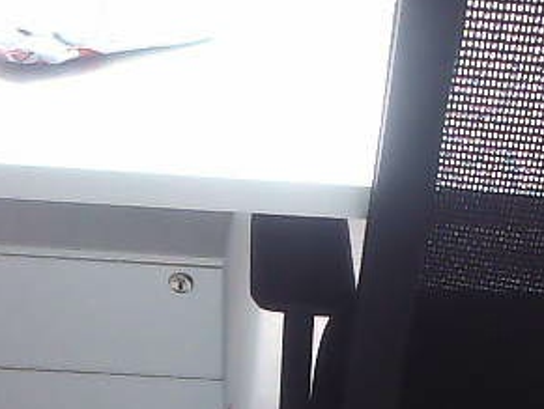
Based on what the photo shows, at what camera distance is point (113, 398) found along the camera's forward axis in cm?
81.3

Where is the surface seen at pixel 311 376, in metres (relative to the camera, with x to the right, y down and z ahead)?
(0.031, 0.137, 0.666)

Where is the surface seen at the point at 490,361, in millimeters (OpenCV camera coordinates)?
(145, 104, 549)

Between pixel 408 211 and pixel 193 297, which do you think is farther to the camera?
pixel 193 297

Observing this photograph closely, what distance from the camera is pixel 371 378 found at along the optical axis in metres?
0.563

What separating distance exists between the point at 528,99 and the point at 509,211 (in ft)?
0.242

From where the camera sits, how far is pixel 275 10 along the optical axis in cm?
87.0

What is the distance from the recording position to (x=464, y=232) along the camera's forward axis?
19.61 inches

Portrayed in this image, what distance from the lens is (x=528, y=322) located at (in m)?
0.531

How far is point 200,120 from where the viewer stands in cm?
61.0

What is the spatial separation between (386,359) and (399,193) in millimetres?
130

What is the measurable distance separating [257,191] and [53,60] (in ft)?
0.763

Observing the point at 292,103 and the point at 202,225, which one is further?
the point at 202,225

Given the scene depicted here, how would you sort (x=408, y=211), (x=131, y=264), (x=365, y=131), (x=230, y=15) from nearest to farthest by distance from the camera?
(x=408, y=211) → (x=365, y=131) → (x=131, y=264) → (x=230, y=15)

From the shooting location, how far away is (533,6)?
0.406 m

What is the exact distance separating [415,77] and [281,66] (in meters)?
0.300

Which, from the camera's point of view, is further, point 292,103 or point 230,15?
point 230,15

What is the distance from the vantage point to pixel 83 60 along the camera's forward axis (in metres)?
0.710

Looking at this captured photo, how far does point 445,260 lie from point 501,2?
0.167 m

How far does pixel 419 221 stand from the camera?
1.606ft

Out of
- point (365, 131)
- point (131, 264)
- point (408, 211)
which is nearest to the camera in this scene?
point (408, 211)

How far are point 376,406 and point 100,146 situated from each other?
0.253 m

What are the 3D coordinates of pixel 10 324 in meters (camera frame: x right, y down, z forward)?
(-0.233, 0.108, 0.776)
